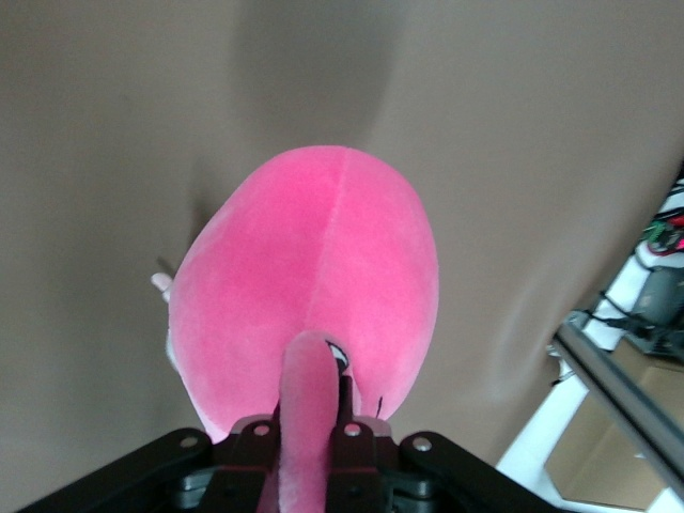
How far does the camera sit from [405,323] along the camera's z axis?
18.1cm

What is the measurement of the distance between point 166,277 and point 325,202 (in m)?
0.40

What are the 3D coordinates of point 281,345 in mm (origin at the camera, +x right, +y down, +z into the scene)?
(-25, 33, 161)

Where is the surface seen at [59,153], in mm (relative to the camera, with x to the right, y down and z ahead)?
(-318, -120, 456)

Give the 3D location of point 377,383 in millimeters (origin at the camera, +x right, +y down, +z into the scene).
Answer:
(13, 50, 169)

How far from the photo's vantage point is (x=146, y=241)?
20.08 inches

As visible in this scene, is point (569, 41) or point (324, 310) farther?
point (569, 41)

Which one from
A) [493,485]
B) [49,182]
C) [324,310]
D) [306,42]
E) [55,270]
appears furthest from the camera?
[55,270]

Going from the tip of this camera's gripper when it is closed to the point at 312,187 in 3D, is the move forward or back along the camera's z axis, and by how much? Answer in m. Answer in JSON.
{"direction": "forward", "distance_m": 0.028}

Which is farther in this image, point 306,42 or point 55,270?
point 55,270

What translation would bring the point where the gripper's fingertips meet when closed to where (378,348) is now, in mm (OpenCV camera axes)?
(24, -26, 7)

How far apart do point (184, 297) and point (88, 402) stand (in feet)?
1.81

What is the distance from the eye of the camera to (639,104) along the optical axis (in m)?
0.47

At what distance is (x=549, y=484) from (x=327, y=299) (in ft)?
2.67

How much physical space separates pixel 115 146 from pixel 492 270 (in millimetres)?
487

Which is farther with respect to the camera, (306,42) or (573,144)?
(573,144)

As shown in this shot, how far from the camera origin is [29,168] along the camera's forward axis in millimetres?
461

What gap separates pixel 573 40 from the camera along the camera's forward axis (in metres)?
0.43

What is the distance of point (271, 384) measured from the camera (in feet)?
0.52

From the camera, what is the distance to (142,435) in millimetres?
638

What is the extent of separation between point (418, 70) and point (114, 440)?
0.68m

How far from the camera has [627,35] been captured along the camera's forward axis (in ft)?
1.43

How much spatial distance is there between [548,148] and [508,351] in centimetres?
29.9

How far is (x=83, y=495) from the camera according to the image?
9.1 centimetres

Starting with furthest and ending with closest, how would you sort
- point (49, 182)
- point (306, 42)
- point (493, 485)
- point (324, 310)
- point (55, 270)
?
point (55, 270)
point (49, 182)
point (306, 42)
point (324, 310)
point (493, 485)

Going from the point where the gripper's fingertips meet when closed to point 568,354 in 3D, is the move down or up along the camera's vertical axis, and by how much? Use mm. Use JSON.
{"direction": "down", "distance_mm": 66}

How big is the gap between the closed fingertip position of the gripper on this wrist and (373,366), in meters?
0.03
